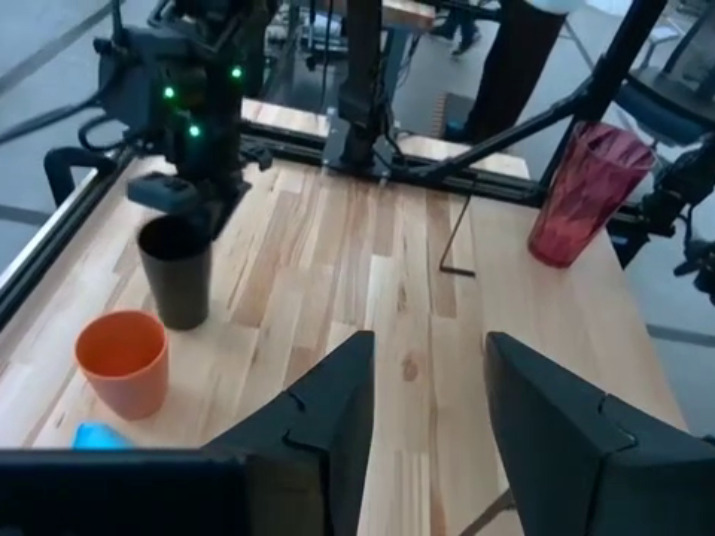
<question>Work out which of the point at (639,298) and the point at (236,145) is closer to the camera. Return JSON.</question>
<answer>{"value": "point at (236,145)"}</answer>
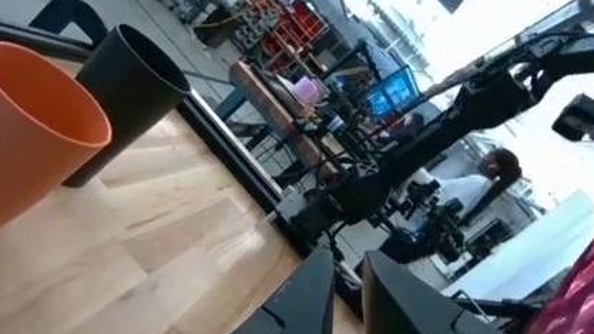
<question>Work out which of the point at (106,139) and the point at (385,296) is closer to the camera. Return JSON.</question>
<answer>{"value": "point at (385,296)"}</answer>
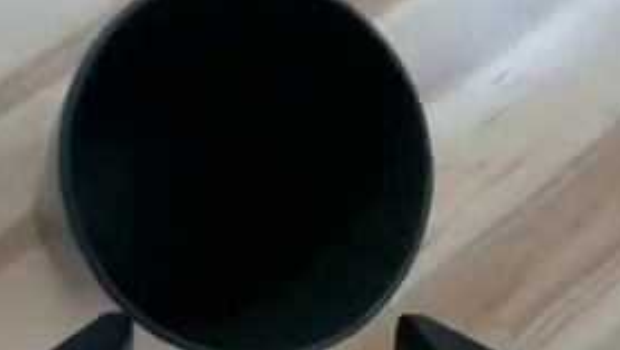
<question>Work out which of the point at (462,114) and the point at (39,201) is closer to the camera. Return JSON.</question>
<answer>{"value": "point at (39,201)"}</answer>
